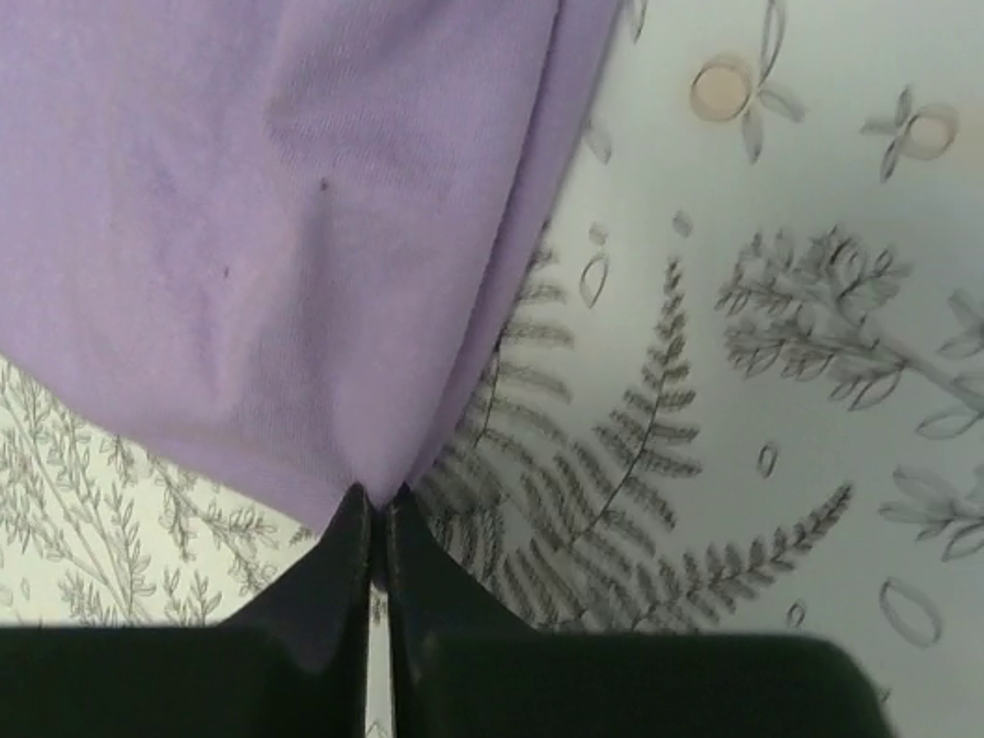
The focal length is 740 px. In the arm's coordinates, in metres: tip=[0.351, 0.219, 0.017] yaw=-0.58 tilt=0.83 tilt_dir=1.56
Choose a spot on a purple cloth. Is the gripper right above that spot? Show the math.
Purple cloth: pixel (235, 191)
Spot straight below the gripper: (394, 492)
Error right in the picture ~ -0.034 m
Error up in the picture ~ 0.061 m
Picture right, in the arm's axes = (cos(yaw), sin(yaw)) = (cos(-0.58), sin(-0.58)) = (0.836, -0.548)
Picture up, in the arm's axes = (-sin(yaw), cos(yaw)) = (0.548, 0.836)
Move = error right * picture right + error up * picture up = -0.034 * (0.836, -0.548) + 0.061 * (0.548, 0.836) = (0.005, 0.070) m
Goal = tip + move = (0.351, 0.219) + (0.005, 0.070) = (0.356, 0.289) m
Length of the move = sqrt(0.005**2 + 0.070**2) = 0.070 m
Lined up (within 0.02 m)? 0.070 >= 0.02, so no
